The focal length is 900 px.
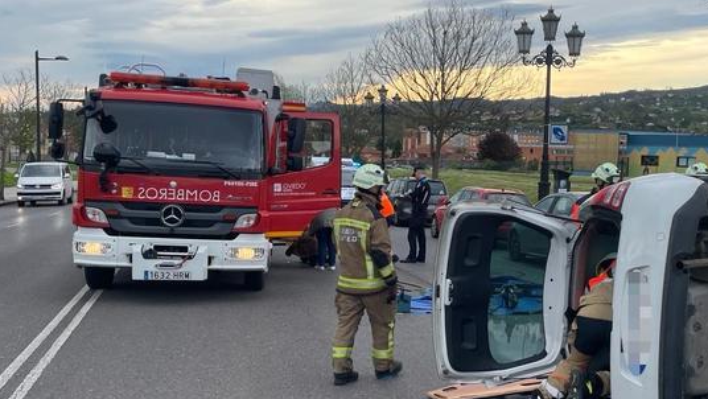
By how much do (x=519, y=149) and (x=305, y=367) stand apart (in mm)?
72785

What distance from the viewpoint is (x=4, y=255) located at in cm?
1713

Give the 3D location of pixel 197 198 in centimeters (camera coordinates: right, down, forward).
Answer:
(-186, -1, 1092)

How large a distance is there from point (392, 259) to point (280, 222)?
661 centimetres

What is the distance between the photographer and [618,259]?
4748 millimetres

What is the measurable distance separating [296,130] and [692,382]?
284 inches

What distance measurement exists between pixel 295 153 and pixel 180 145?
4.63 ft

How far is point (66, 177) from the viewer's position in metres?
39.2

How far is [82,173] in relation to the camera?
10.9 meters

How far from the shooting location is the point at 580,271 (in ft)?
19.2

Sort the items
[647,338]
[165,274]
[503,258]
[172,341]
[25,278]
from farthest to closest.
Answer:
[25,278], [165,274], [172,341], [503,258], [647,338]

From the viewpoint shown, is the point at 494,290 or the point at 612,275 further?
the point at 494,290

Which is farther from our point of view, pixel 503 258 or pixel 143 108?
pixel 143 108

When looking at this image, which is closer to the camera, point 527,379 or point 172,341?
point 527,379

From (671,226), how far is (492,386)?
2.56 meters

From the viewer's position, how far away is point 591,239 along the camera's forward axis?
587 centimetres

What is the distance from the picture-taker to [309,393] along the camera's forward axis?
6.85m

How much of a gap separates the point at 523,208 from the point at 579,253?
0.48 meters

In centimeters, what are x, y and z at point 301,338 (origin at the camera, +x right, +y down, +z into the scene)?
(-52, 140, 901)

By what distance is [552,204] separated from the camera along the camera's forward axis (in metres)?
15.9

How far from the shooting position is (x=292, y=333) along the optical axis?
9301 millimetres

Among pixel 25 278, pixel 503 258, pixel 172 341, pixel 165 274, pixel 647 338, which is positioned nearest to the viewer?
pixel 647 338

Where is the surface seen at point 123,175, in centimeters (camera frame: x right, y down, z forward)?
(-272, -29, 1090)
